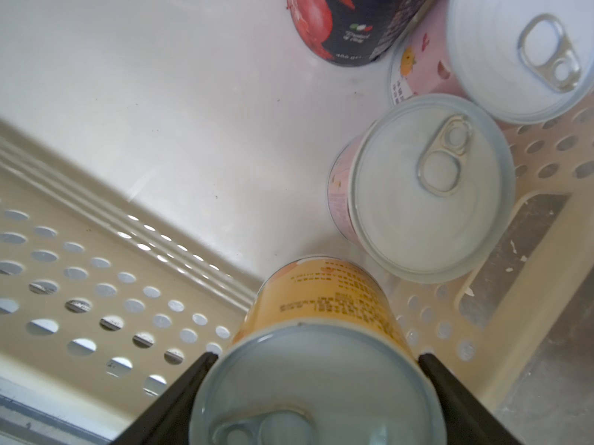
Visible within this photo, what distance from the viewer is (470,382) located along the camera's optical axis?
0.102m

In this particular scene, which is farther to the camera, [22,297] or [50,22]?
[50,22]

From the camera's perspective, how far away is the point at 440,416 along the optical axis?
0.066m

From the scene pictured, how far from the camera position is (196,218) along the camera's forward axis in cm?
16.4

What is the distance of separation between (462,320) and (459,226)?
45 mm

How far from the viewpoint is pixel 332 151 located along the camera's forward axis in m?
0.162

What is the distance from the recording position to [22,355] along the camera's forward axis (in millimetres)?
87

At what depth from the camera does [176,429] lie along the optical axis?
2.81 inches

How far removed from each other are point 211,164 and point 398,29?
0.126 m

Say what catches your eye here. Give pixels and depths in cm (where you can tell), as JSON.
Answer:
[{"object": "white-lidded pink can", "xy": [528, 58], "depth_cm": 10.2}, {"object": "orange-labelled can", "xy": [320, 300]}]

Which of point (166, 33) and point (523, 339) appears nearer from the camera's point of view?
point (523, 339)

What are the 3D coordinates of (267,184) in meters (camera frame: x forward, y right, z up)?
(0.163, -0.019, 0.023)

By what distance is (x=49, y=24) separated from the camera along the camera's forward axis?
0.483ft

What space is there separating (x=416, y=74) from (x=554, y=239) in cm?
9.7

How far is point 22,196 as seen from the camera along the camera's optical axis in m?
0.143

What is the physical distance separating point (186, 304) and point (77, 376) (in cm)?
5.7

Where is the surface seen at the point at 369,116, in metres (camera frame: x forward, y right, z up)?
(0.161, 0.047, 0.064)

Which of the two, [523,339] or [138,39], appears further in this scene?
[138,39]
